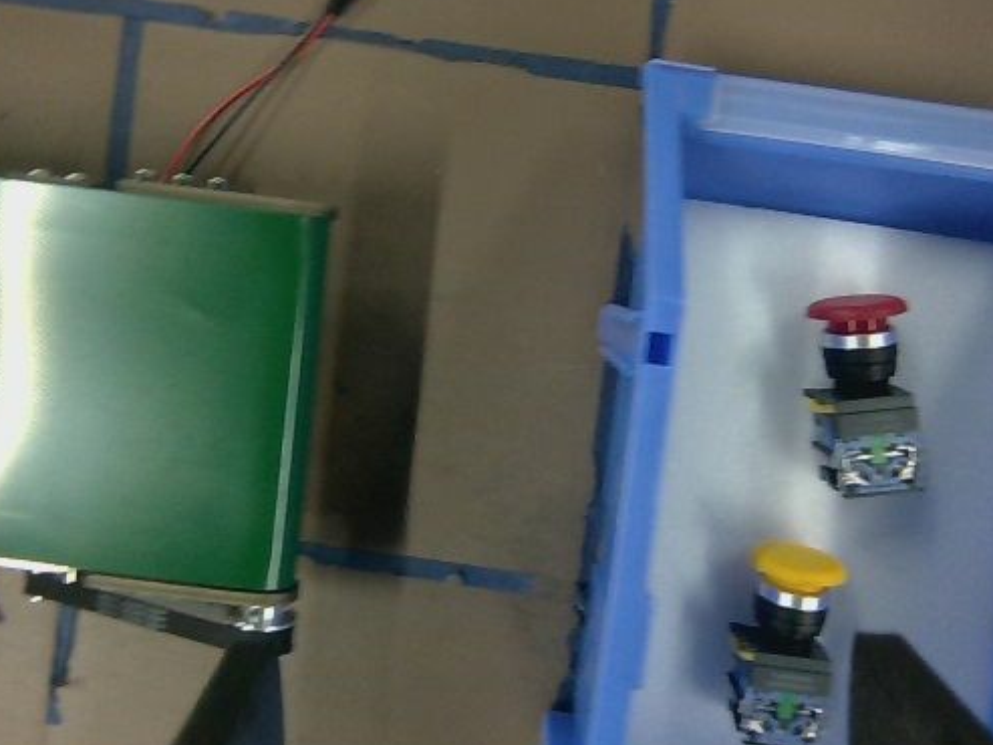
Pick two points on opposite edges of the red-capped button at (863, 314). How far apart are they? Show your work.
Actual span ≈ 3.7 cm
Edges: (808, 314), (895, 314)
Apparent span = 895 - 808 = 87 px
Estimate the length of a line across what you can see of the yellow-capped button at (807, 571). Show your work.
Actual span ≈ 4.1 cm
Edges: (752, 561), (847, 579)
Apparent span = sqrt((847 - 752)^2 + (579 - 561)^2) = 97 px
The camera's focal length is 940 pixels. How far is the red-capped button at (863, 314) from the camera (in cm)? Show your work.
Distance = focal length * actual span / apparent span = 940 * 3.7 / 87 = 40.0 cm
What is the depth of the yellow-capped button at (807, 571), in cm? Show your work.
Distance = focal length * actual span / apparent span = 940 * 4.1 / 97 = 39.7 cm
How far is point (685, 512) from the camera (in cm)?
44.0
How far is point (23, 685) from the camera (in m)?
0.473
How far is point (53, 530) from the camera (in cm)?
37.8
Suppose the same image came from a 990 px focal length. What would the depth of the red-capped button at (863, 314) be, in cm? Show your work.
Distance = focal length * actual span / apparent span = 990 * 3.7 / 87 = 42.1 cm
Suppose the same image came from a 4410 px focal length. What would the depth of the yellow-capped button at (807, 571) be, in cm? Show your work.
Distance = focal length * actual span / apparent span = 4410 * 4.1 / 97 = 186.4 cm
